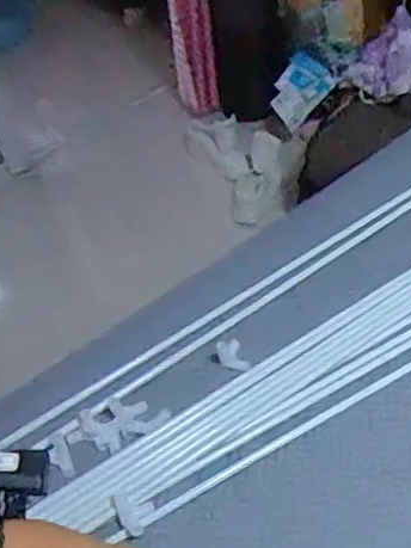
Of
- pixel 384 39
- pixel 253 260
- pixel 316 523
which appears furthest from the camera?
pixel 384 39

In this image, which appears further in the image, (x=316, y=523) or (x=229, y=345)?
(x=229, y=345)

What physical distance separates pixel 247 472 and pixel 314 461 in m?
0.107

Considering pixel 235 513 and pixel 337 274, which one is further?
pixel 337 274

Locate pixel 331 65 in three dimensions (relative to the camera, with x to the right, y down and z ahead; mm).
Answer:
(417, -660, 2280)

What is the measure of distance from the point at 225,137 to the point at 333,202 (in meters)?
1.117

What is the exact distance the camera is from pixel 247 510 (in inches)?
38.30

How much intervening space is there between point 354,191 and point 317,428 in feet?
1.909

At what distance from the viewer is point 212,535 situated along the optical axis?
37.47 inches

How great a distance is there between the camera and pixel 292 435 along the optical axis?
1044mm

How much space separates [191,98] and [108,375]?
1676 millimetres

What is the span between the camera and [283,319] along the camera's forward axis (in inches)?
46.86

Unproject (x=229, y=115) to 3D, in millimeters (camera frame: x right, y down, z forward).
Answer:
(95, -528, 2435)

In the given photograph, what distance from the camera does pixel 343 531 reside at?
930 millimetres

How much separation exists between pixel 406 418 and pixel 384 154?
667 millimetres

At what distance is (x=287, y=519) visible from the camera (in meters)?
0.956

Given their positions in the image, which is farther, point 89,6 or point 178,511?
point 89,6

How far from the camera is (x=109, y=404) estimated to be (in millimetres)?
1116

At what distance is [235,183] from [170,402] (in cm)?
135.9

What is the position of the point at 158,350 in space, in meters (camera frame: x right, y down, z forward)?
(-0.081, 0.137, 1.174)

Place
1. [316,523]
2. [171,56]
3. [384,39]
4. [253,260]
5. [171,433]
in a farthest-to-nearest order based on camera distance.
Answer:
[171,56]
[384,39]
[253,260]
[171,433]
[316,523]

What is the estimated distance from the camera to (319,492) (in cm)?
97.7

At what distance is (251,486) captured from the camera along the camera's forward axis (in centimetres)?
99.4
